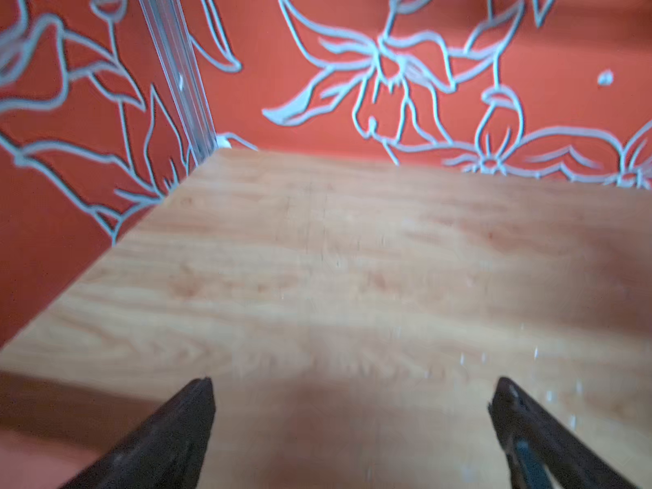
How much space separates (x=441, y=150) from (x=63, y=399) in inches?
19.65

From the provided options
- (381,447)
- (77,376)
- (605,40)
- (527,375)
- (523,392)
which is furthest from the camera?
(605,40)

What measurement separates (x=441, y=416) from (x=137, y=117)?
474 mm

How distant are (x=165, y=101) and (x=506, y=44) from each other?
486 mm

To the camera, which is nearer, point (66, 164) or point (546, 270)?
point (546, 270)

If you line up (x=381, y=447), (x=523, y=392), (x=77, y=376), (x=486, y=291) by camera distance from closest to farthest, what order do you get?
(x=523, y=392)
(x=381, y=447)
(x=77, y=376)
(x=486, y=291)

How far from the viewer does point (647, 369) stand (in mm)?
196

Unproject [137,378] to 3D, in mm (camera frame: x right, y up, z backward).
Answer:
(-137, -92, -221)

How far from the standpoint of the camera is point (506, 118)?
39.1 cm

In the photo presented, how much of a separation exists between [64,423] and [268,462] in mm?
139

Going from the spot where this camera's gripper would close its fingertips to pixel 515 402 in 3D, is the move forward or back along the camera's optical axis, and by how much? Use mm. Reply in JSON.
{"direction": "back", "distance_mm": 20}

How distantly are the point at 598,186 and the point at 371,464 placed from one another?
1.632ft

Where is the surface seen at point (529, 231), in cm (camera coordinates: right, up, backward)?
(25.4, 1.5, -31.6)

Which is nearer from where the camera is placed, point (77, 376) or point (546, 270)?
point (77, 376)

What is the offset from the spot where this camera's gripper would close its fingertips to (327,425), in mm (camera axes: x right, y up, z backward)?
(-8, -66, -92)

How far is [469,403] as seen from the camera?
19.0 cm

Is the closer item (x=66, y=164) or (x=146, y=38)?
(x=66, y=164)

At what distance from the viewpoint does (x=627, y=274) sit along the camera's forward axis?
0.262 meters

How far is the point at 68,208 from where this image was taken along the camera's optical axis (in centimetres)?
32.3

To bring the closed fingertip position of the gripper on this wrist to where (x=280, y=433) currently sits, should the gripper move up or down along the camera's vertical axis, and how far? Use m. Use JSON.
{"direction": "down", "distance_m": 0.068}

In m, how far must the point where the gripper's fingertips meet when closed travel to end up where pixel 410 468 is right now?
0.117

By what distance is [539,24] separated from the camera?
31.6cm

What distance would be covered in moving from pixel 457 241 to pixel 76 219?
16.96 inches

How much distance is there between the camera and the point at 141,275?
294 mm

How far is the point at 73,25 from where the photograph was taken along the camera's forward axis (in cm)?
30.5

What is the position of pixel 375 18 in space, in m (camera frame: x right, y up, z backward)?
(0.065, 0.271, -0.339)

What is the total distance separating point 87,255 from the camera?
34.7 cm
